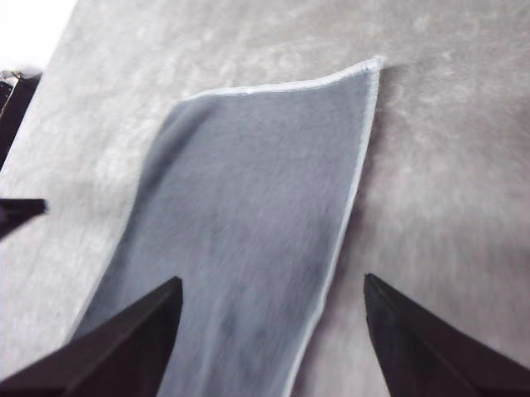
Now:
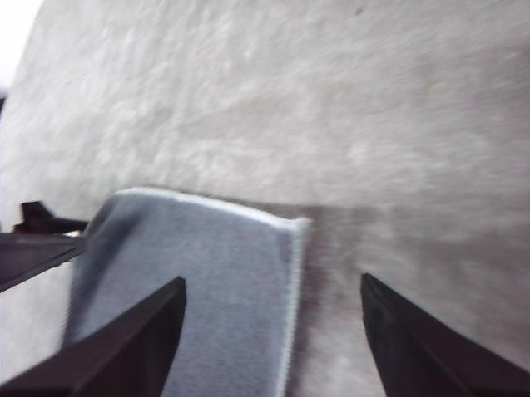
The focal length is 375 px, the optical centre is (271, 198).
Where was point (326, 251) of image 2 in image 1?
[392, 97]
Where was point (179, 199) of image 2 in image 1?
[248, 92]
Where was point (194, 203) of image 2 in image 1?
[262, 95]
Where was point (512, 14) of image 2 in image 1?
out of view
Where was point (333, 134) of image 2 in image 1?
[398, 14]
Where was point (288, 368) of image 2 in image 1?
[356, 186]
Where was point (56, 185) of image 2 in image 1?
[111, 115]
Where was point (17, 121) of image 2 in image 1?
[62, 75]
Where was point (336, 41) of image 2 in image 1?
out of view
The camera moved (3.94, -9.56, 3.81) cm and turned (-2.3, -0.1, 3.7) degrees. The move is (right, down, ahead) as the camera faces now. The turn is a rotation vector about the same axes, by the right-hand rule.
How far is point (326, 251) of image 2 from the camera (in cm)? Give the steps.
Same point in image 1: (392, 97)
Lens distortion: small
Without the rotation = (392, 97) rotated by (2.3, 0.1, -3.7) degrees = (387, 73)
Parallax in y = 73 - 251 = -178 px
Pixels from centre = 73 - 198 = -125 px
Depth = (focal length * move down - pixels from centre * move ahead) / parallax = (375 * (-9.56) - (-125) * 3.81) / (-178) = (-3585 - (-476.25)) / (-178) = -3108.75 / (-178) = 17.5 cm
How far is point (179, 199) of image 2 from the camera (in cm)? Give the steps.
Same point in image 1: (248, 92)
Lens distortion: small
Without the rotation = (248, 92) rotated by (2.3, 0.1, -3.7) degrees = (241, 77)
Parallax in y = 77 - 199 = -122 px
Pixels from centre = 77 - 198 = -121 px
Depth = (focal length * move down - pixels from centre * move ahead) / parallax = (375 * (-9.56) - (-121) * 3.81) / (-122) = (-3585 - (-461.01)) / (-122) = -3123.99 / (-122) = 25.6 cm
